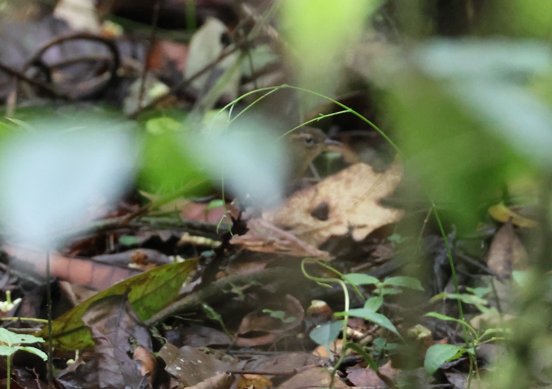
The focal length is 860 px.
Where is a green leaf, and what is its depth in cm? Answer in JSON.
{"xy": [140, 299], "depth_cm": 55.4}
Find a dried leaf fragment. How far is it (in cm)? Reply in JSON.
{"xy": [340, 205], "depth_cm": 65.8}
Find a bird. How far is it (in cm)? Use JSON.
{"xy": [308, 148], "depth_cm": 68.2}
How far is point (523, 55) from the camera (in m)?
0.280
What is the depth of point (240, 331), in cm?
56.0
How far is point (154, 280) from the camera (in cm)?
55.9
